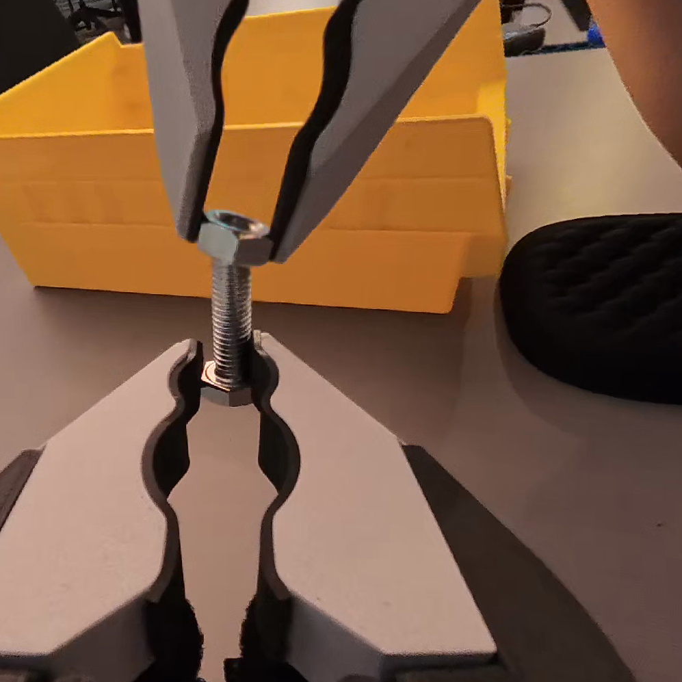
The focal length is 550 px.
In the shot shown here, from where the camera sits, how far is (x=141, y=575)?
66mm

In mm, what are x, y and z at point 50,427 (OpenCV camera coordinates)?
(-145, 43, 243)

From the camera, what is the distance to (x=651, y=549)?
0.667 ft

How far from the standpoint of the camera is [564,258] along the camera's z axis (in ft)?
1.013

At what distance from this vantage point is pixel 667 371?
25.1cm

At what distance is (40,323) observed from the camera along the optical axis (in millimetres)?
308

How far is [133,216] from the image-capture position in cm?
28.4

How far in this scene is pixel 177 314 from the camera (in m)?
0.312

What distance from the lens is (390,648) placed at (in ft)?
0.208

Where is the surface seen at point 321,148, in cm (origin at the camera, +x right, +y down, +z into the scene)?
(-0.7, -3.8, 11.8)

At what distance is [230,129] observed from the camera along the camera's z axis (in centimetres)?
24.2
